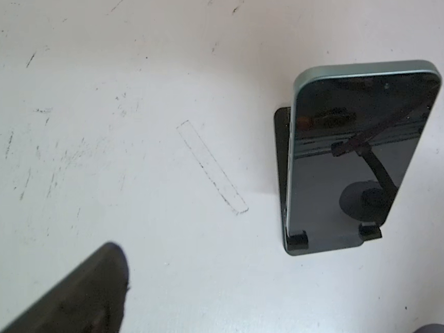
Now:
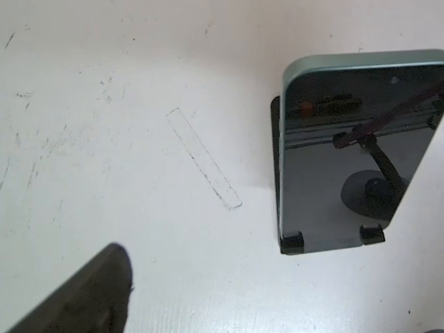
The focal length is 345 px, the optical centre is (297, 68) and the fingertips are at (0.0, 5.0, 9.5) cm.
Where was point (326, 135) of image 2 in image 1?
[324, 145]
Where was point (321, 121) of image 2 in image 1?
[318, 133]
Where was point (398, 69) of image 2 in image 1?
[391, 77]
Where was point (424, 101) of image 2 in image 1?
[413, 111]
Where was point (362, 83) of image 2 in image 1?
[356, 97]
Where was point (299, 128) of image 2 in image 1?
[299, 140]
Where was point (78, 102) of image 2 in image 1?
[94, 116]
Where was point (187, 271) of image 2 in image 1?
[197, 273]
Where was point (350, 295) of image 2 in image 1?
[351, 293]
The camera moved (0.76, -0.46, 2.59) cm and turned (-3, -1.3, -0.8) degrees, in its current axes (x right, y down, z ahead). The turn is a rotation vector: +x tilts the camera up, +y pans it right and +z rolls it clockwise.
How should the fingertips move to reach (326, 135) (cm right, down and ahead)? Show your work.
Same point in image 1: (324, 145)
Lens distortion: small
Without the rotation = (324, 145) rotated by (3, 1.3, 0.8) degrees = (331, 127)
Parallax in y = 127 − 135 = -8 px, too small to triangulate
Depth ≈ 16.5 cm
Right of the camera ≈ 1.4 cm
Down from the camera ≈ 3.0 cm
Offset = (right, down, depth) − fingertips = (1.4, 3.0, 16.5) − (0.0, 5.0, 9.5) = (1.4, -2.0, 7.0) cm
Would the fingertips close on that exact spot? no
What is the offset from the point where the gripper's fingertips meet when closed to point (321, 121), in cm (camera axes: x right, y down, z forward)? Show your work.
Same point in image 1: (318, 133)
Lens distortion: small
Without the rotation = (318, 133) rotated by (3, 1.3, 0.8) degrees = (325, 115)
Parallax in y = 115 − 121 = -6 px, too small to triangulate
Depth ≈ 15.8 cm
Right of the camera = (x − centre x) × depth ÷ focal length = (321 − 297) × 15.8 ÷ 345 = 1.1 cm
Down from the camera = (y − centre y) × depth ÷ focal length = (121 − 68) × 15.8 ÷ 345 = 2.4 cm
Offset = (right, down, depth) − fingertips = (1.1, 2.4, 15.8) − (0.0, 5.0, 9.5) = (1.1, -2.6, 6.3) cm
Would the fingertips close on that exact spot? no
